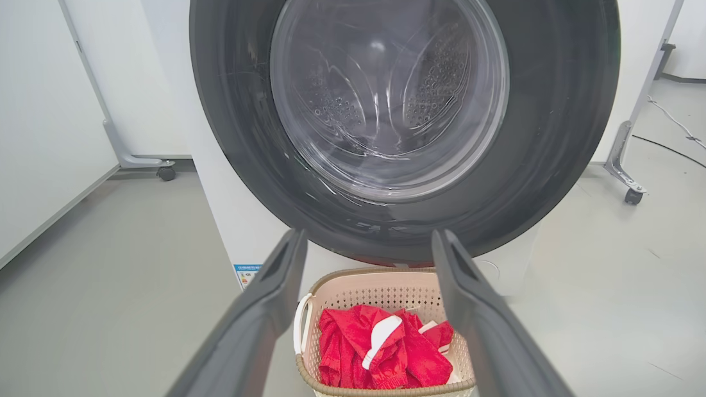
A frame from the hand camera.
Q: What distance is pixel (538, 270) from the camera at (centimeters)?
A: 71.7 cm
Q: I need to know which is nearer the camera, pixel (159, 380) or pixel (167, 252).
A: pixel (159, 380)
Q: Can you tell how far pixel (696, 151) is from the camera (centimeters)?
A: 126.1 cm
Q: Taking pixel (448, 123) as the closer one, how much farther is pixel (684, 107) (centimeters)?
A: 134.0 cm
Q: In this image, is pixel (77, 53) over 60 cm away from the camera? (yes/no)
A: yes
Q: What is the distance between pixel (167, 252) and pixel (448, 123), measured point to point (centimeters)?
A: 76.9 cm
